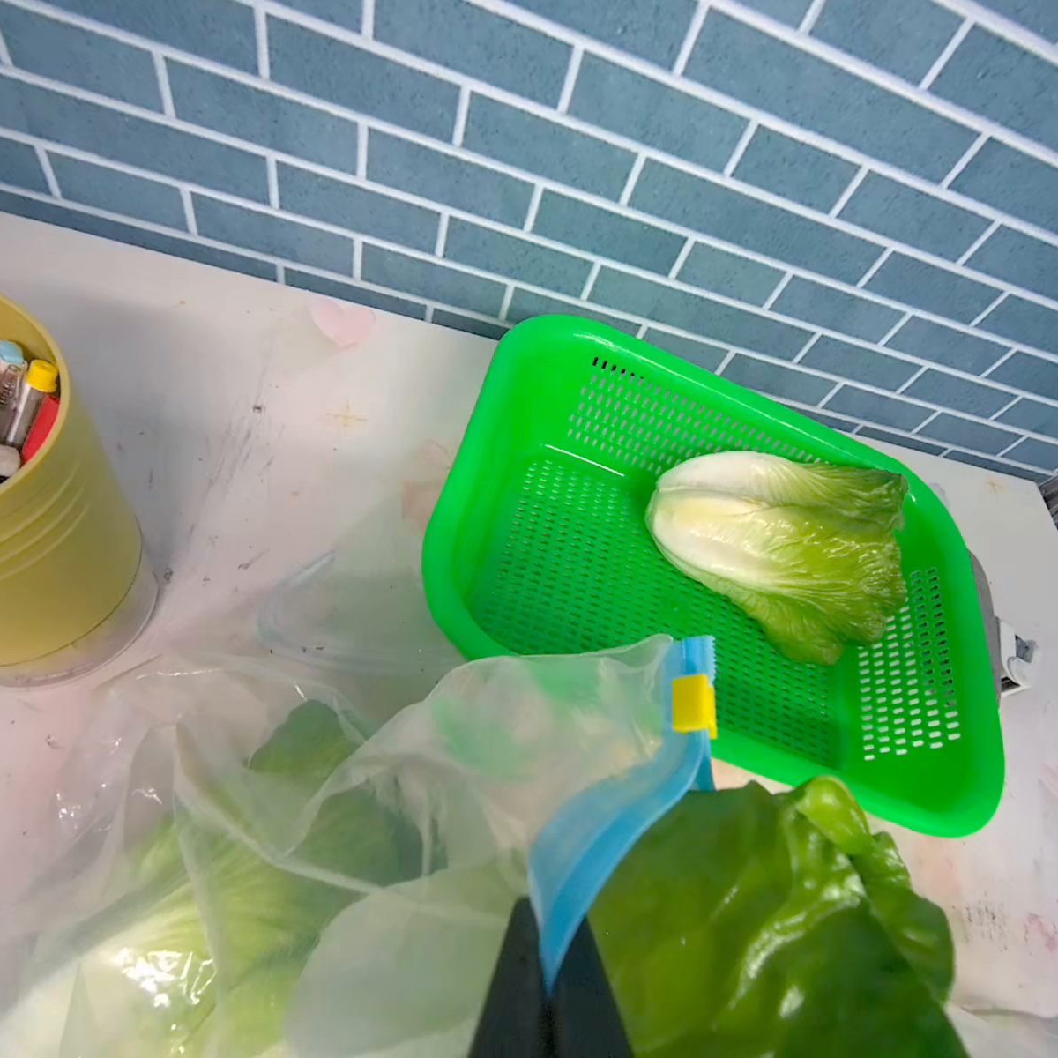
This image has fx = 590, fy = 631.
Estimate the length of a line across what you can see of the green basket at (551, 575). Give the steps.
True size: about 37.5 cm
Edge pixels: (457, 459), (992, 676)
Apparent size = sqrt((992 - 457)^2 + (676 - 459)^2) = 577 px
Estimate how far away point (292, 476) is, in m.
0.41
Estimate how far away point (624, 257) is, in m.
0.47
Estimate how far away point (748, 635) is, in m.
0.47
